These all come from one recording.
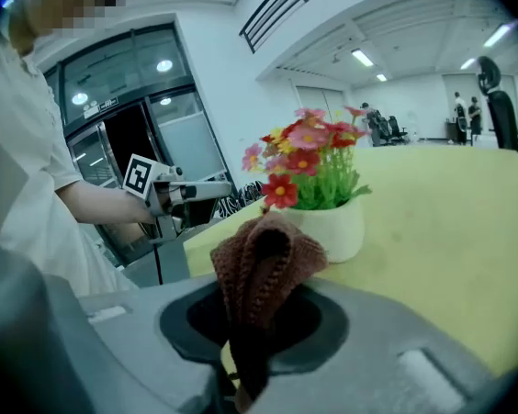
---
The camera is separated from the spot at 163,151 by 6.3 feet.
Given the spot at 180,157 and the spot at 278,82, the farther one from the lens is the spot at 278,82.
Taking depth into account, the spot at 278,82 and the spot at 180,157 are 9.1 feet apart.
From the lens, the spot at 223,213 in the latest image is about 7.9 feet away.
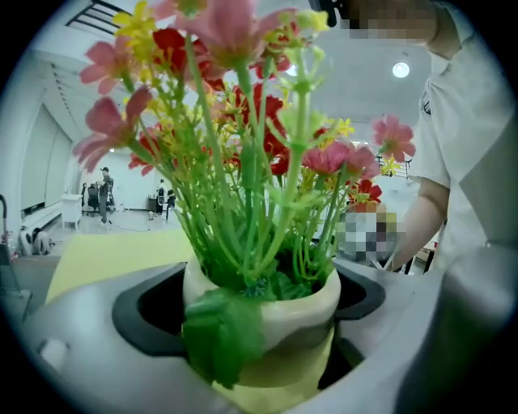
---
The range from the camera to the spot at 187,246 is 1.8 feet.
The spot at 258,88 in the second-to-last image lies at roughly 7.6 feet from the camera.
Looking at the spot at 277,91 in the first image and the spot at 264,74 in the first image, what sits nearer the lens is the spot at 264,74 in the first image.
